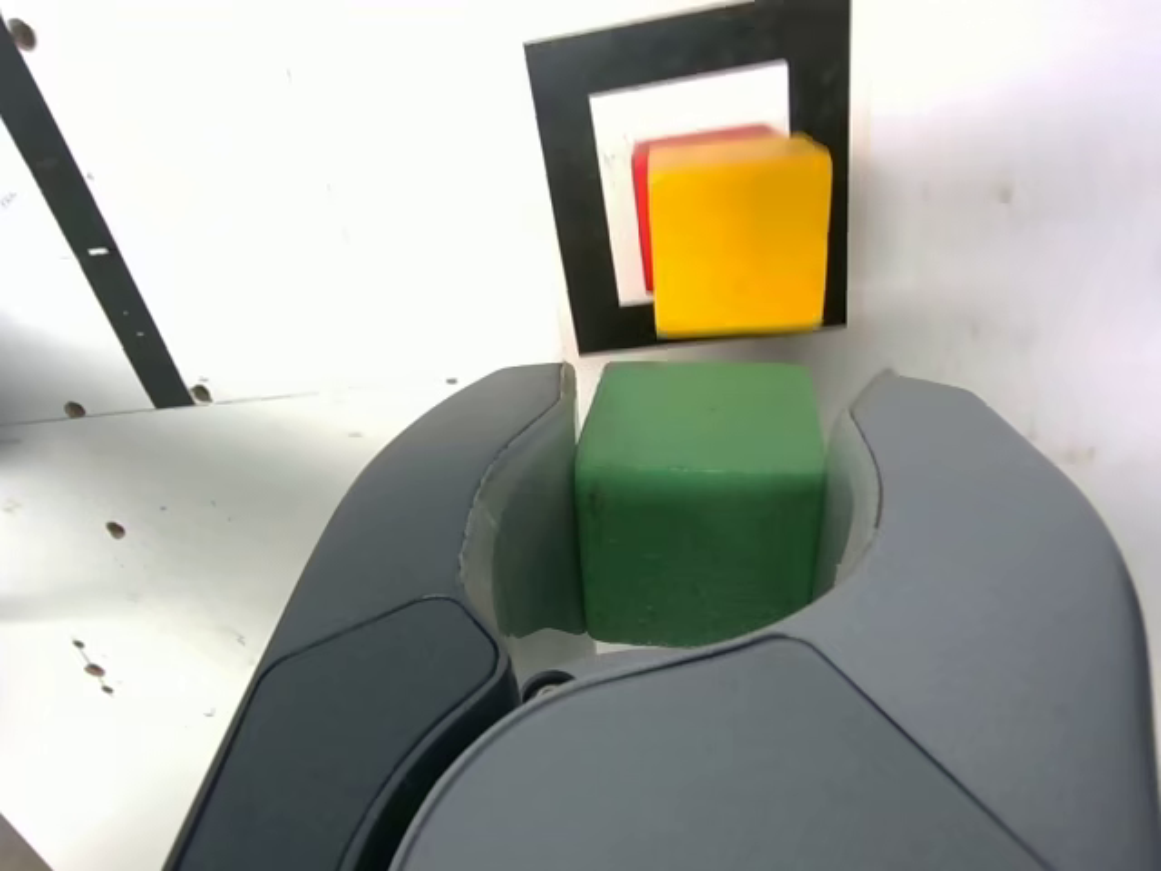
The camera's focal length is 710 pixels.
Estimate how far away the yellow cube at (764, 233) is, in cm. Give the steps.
Physical size ≈ 4.0 cm
Edge pixels: (651, 240), (827, 230)
Size in the image = √((827 − 651)² + (240 − 230)²) = 176 px
Distance = focal length × physical size / size in the image = 710 × 4.0 / 176 = 16.1 cm
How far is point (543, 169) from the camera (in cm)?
23.8
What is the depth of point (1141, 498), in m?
0.27
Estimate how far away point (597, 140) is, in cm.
23.2
